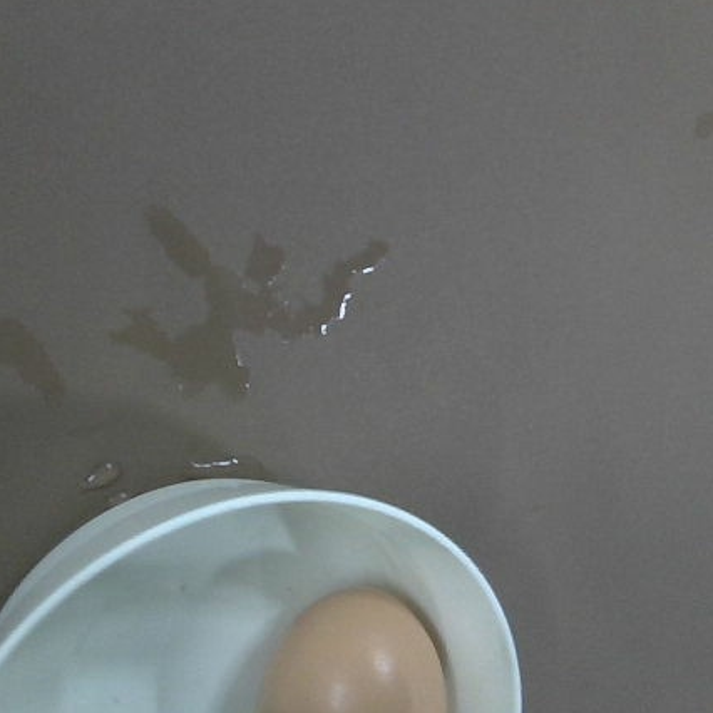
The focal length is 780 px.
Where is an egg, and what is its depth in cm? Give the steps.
Position in the image: (353, 688)
Edge pixels: (268, 671), (442, 671)
Size in pixels = 442 - 268 = 174 px
True size ≈ 4.0 cm
Depth = focal length × true size / size in pixels = 780 × 4.0 / 174 = 17.9 cm
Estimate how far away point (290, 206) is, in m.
0.181
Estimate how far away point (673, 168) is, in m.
0.231
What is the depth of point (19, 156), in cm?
15.5
